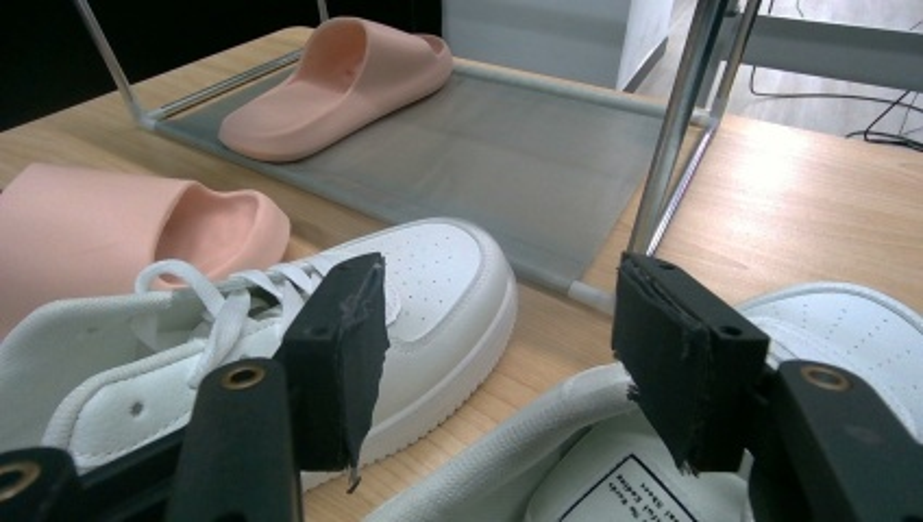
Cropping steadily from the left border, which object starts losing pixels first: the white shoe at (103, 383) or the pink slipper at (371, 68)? The white shoe
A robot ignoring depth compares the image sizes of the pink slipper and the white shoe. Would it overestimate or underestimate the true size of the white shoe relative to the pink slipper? Overestimate
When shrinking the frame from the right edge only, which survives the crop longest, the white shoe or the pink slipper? The white shoe
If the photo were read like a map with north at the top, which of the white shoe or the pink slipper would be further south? The white shoe
